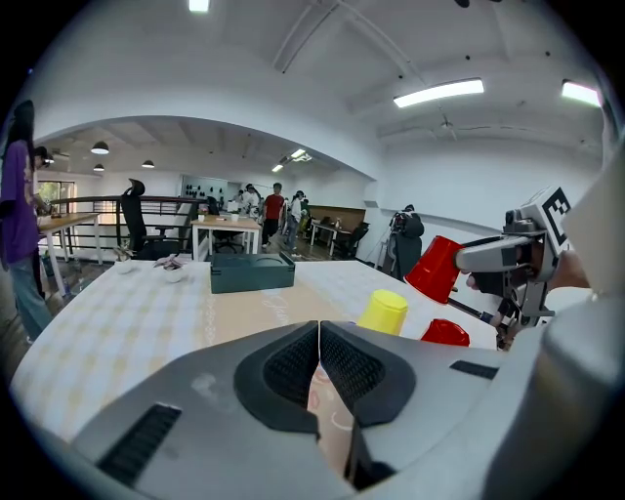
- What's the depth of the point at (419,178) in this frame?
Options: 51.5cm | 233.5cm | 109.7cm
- 233.5cm
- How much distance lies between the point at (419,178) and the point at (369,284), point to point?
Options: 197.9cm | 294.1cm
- 294.1cm
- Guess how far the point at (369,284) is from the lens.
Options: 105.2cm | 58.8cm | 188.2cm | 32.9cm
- 58.8cm
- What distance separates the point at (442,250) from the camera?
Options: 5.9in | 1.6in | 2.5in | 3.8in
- 5.9in
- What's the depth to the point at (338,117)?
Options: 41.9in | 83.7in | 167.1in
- 83.7in
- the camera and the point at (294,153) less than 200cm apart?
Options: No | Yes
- No
